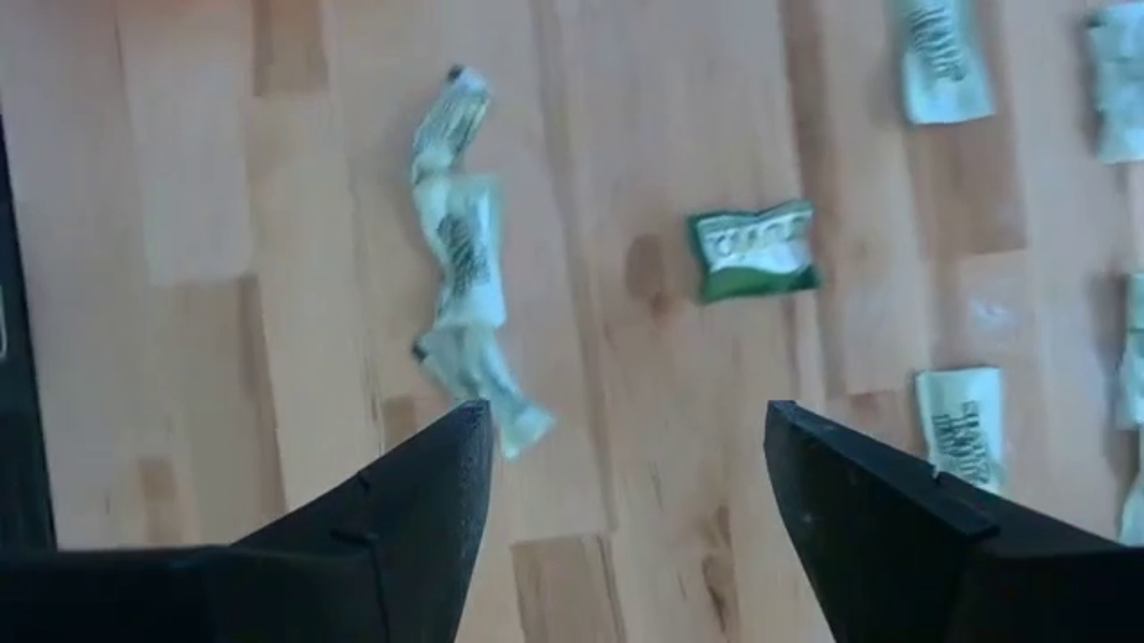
Suppose the green packet at pixel (x=748, y=243) is pushed on its right side, camera view. Does it slide toward the pale green-and-white packet at pixel (x=958, y=393)? -> no
Which is safer from a crop that removes the bottom part of the photo, the pale green-and-white packet at pixel (x=958, y=393) or the green packet at pixel (x=748, y=243)? -> the green packet
With the least rotation, the arm should get the green packet at pixel (x=748, y=243) off the edge of the image. Should the camera yaw right or left? -> left
If you ran np.flipud on the photo, which side would the pale green-and-white packet at pixel (x=958, y=393) appear on, left or right? -> right
